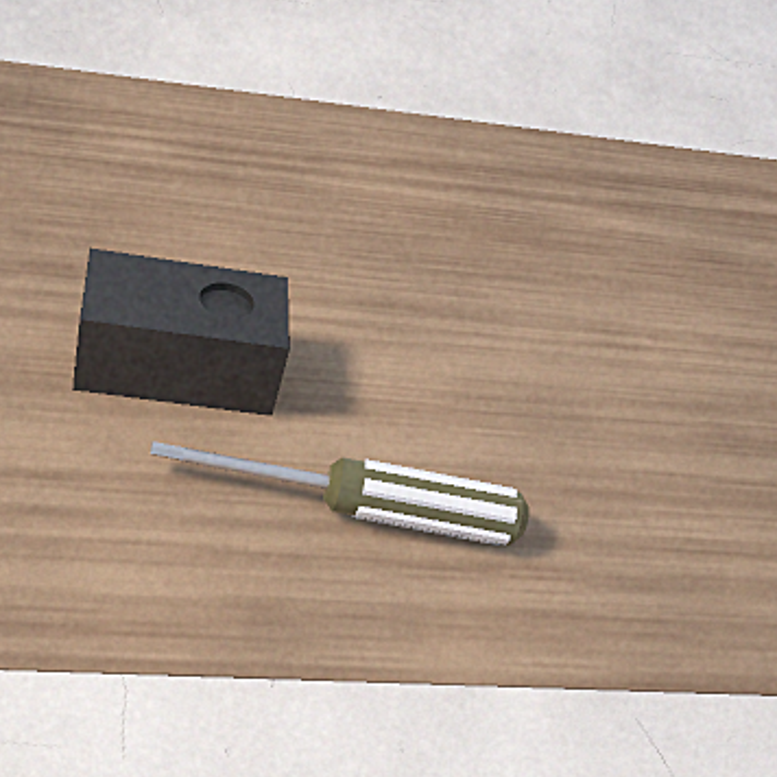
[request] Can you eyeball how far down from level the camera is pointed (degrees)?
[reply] 40
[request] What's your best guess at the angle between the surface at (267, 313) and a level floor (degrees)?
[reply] 0
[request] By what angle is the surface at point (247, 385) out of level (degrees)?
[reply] 90
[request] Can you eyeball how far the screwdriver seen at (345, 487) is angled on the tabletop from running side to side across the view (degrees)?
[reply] 1
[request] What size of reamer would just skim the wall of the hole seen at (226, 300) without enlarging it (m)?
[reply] 0.018
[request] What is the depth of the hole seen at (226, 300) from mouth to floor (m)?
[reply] 0.003
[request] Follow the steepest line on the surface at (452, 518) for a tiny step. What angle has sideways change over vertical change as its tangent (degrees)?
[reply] 22
